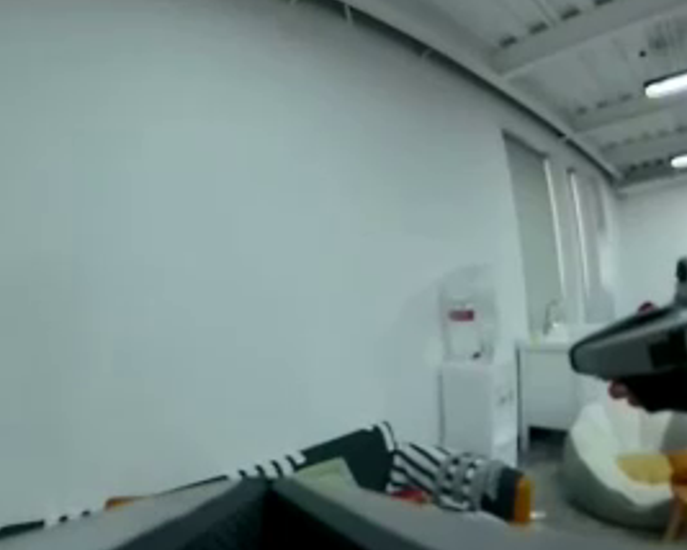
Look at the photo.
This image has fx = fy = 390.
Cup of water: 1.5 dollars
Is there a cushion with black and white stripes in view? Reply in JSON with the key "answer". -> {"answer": "yes"}
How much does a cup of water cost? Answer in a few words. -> 1.5 dollars
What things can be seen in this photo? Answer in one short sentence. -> There is a white wall, striped cushions, a water dispenser, a pale beanbag-like seat, tall narrow windows and ceiling lights.
Which has more distance from the camera: the spot at pixel column 479, row 14 or the spot at pixel column 292, row 240? Format: JSON -> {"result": "spot at pixel column 479, row 14"}
Is the spot at pixel column 320, row 50 less than 3.6 metres away from where the picture was taken? Format: JSON -> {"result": true}
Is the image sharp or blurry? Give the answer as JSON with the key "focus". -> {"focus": "blurry"}
Give me the range from the camera to the point seen at column 289, row 466. Measure in m. Format: JSON -> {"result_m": 1.65}
